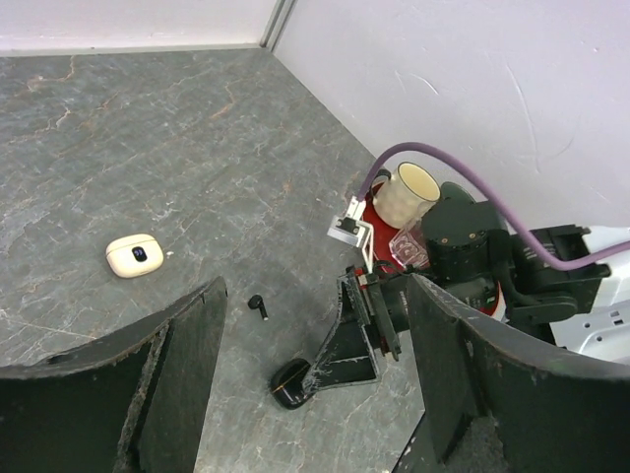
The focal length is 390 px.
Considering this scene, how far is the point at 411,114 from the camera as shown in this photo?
0.776 meters

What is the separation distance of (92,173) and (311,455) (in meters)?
0.405

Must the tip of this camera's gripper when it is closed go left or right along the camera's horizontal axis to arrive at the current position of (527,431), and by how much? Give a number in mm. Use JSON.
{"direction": "right", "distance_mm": 37}

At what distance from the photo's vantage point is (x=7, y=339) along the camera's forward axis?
326 mm

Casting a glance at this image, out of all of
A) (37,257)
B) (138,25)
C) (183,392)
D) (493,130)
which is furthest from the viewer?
(493,130)

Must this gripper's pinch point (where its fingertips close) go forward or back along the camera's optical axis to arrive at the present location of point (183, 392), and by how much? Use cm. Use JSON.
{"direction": "back", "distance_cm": 4.7}

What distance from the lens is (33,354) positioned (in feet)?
1.080

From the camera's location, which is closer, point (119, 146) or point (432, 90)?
point (119, 146)

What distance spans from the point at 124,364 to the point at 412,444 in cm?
46.6

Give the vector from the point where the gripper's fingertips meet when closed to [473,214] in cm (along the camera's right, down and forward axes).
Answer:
(12.9, -3.8, 17.1)

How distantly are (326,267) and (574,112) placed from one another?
0.482 metres

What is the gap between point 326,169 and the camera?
695 mm

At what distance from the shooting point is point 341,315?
35.8 centimetres

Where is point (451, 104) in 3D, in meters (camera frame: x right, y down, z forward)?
(0.247, -0.252, 0.727)

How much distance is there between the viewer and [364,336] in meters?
0.349

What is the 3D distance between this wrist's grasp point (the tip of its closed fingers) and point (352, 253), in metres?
0.455

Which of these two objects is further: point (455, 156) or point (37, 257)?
point (455, 156)

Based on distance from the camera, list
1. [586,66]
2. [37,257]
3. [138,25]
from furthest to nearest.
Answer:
[138,25], [586,66], [37,257]

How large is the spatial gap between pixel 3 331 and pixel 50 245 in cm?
9.3

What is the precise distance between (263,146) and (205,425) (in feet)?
1.437

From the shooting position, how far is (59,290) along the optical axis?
368 mm

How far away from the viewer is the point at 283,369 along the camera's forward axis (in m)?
0.416

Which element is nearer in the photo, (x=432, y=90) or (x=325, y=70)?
(x=432, y=90)

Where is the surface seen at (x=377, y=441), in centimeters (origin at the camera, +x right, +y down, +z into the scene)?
(6.5, 23.3, 43.7)

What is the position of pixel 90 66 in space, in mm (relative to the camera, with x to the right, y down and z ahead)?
(-339, -251, 560)

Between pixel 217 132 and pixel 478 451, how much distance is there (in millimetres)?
604

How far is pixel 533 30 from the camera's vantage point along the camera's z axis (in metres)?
0.615
